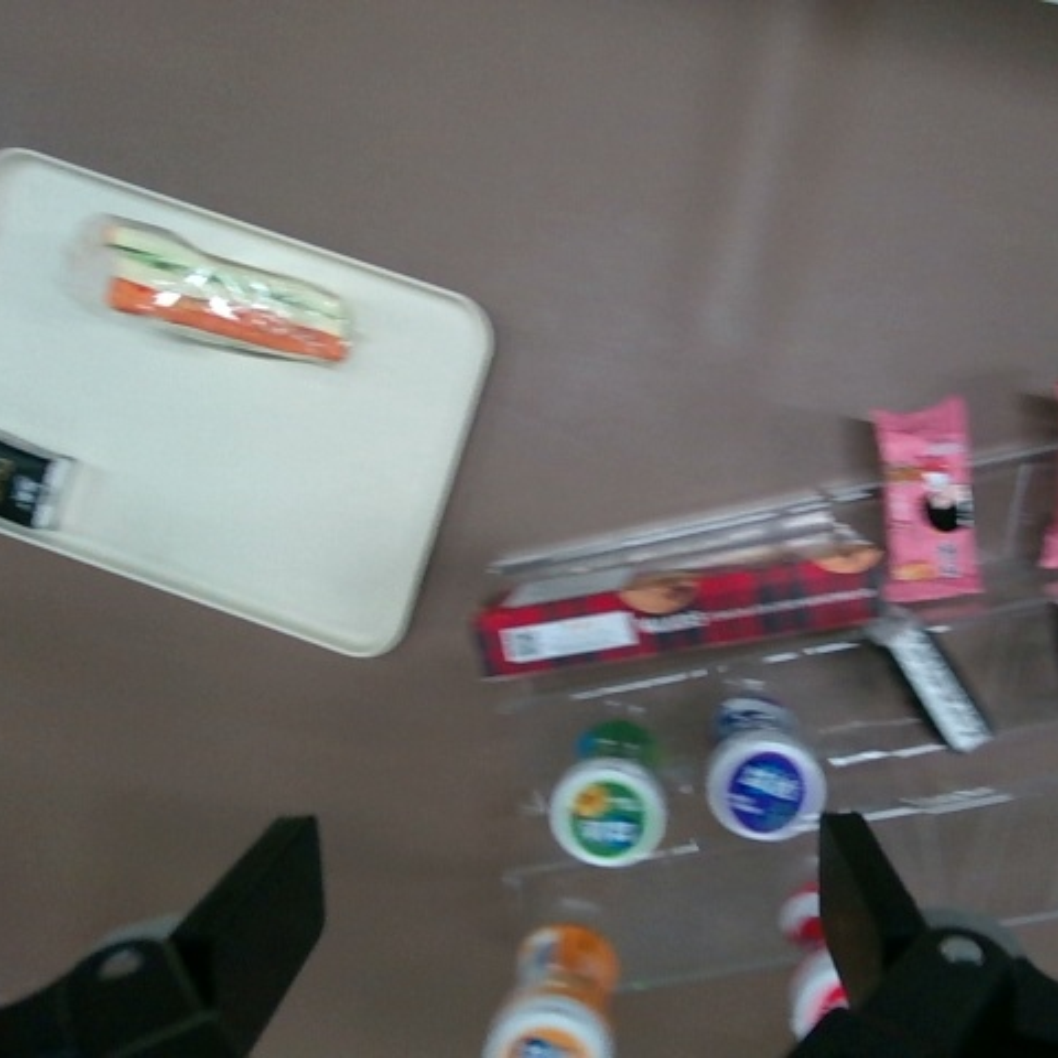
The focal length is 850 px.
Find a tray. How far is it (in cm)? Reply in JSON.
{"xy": [247, 483], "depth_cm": 60.9}
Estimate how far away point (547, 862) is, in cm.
61.5
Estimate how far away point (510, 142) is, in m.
0.576
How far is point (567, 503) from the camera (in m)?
0.597
